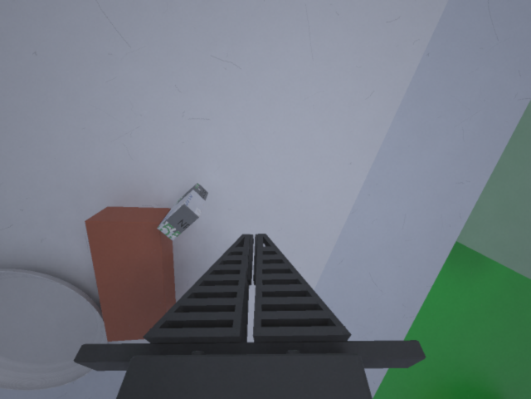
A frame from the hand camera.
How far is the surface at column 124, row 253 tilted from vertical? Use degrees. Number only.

90

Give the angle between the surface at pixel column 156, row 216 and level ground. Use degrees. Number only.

90

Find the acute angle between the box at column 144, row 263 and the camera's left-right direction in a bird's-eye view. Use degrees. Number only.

85

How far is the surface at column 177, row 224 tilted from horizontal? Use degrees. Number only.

0

